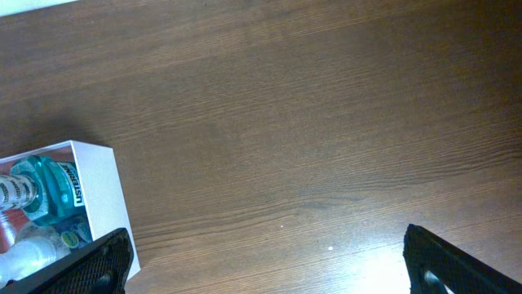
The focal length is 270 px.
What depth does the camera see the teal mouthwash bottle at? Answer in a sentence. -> The teal mouthwash bottle sits 10.9 in from the camera.
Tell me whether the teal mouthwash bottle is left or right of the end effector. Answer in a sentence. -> With respect to the fingers, the teal mouthwash bottle is located on the left.
